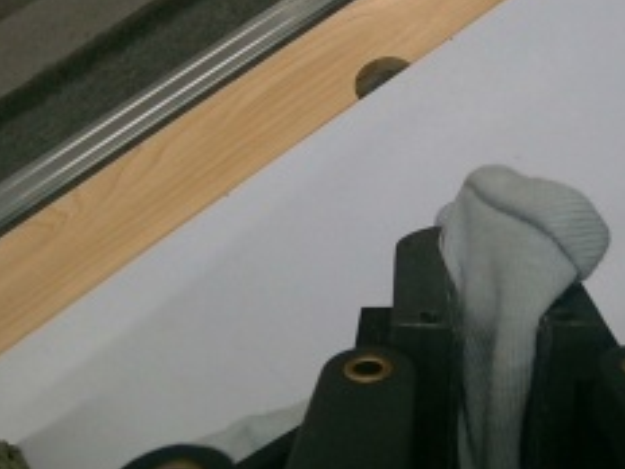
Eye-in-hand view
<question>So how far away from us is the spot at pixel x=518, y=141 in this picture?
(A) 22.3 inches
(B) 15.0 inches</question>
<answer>(B)</answer>
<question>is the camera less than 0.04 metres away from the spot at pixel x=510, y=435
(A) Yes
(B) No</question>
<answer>(B)</answer>
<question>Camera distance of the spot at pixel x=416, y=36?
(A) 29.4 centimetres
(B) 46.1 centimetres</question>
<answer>(B)</answer>
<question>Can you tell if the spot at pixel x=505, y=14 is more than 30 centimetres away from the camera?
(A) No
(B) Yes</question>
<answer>(B)</answer>
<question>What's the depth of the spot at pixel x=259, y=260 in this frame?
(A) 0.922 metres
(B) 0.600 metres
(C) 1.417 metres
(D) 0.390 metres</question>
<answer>(D)</answer>
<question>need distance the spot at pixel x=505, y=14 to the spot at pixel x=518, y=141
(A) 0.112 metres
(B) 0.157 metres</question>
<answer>(A)</answer>
